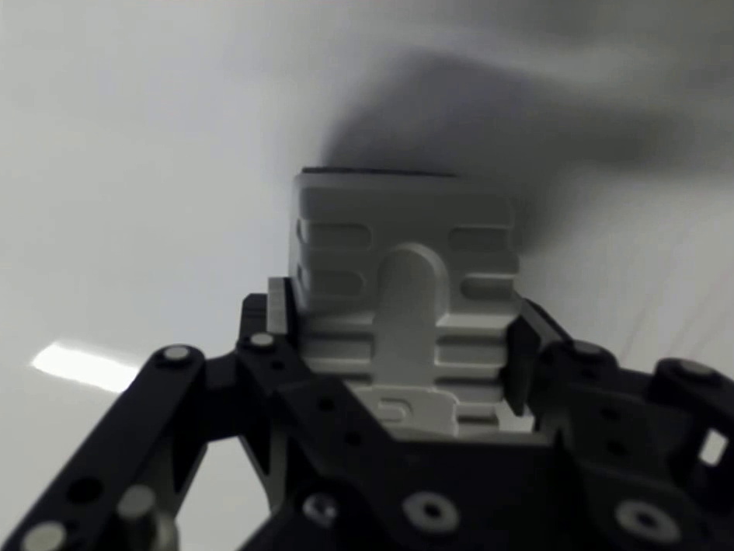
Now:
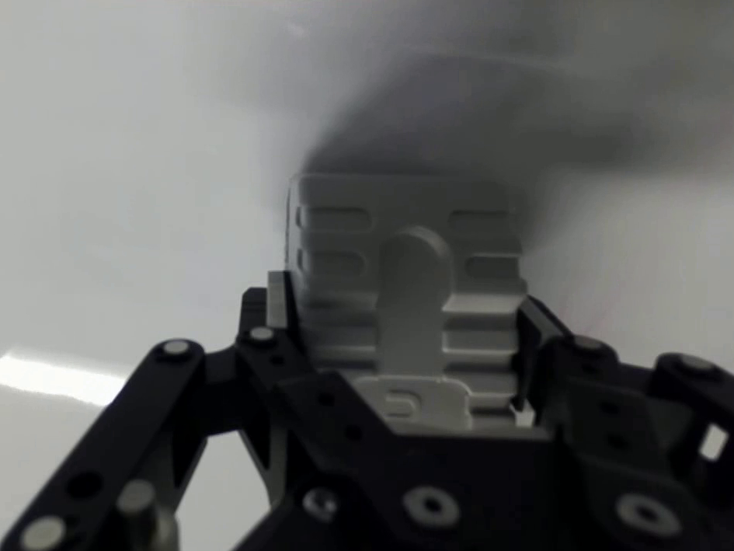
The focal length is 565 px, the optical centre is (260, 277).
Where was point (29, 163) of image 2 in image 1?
[106, 216]
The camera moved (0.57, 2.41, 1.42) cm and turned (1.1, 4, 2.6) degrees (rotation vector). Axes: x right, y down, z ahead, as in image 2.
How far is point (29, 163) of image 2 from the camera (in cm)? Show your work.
In image 1: (106, 216)
Lens distortion: small
With the camera's turn undone = (106, 216) rotated by (-1.1, -4, -2.6) degrees = (61, 234)
Disparity in y = 234 - 163 = 71 px
Pixels from centre = 234 - 277 = -43 px
Depth = (focal length * move down - pixels from centre * move ahead) / disparity = (565 * 2.41 - (-43) * 1.42) / 71 = (1361.65 - (-61.06)) / 71 = 1422.71 / 71 = 20.0 cm
